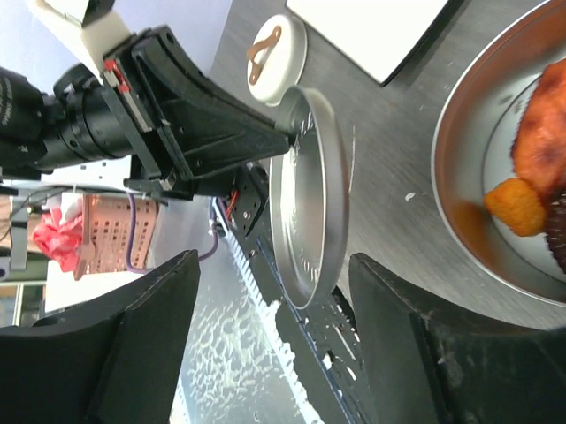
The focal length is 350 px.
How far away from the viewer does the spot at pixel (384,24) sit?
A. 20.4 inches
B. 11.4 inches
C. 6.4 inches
B

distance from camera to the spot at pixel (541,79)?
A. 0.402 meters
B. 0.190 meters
B

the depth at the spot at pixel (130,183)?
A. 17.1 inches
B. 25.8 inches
A

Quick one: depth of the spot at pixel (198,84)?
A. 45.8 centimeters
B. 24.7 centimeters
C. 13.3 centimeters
B

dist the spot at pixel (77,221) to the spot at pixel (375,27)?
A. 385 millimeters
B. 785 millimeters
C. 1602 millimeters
B

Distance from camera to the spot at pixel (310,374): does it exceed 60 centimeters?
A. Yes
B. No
B

